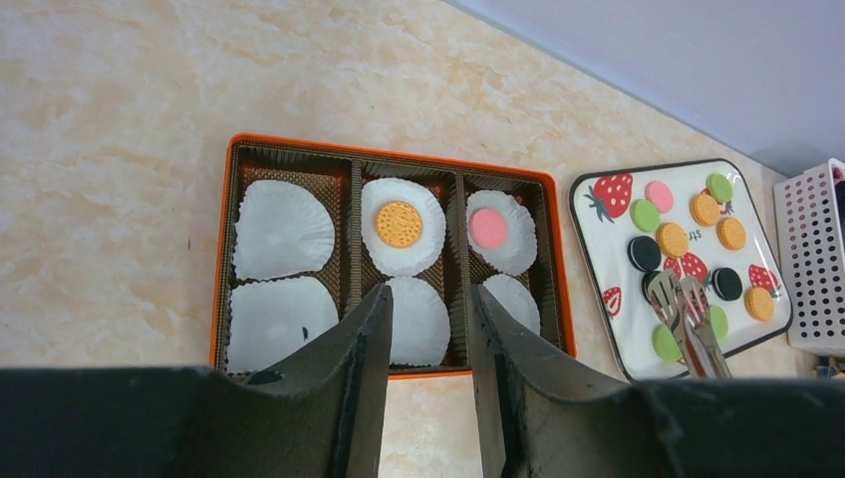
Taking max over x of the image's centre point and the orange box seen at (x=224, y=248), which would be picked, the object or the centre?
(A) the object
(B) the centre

B

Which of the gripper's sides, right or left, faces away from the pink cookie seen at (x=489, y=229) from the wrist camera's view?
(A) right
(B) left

B

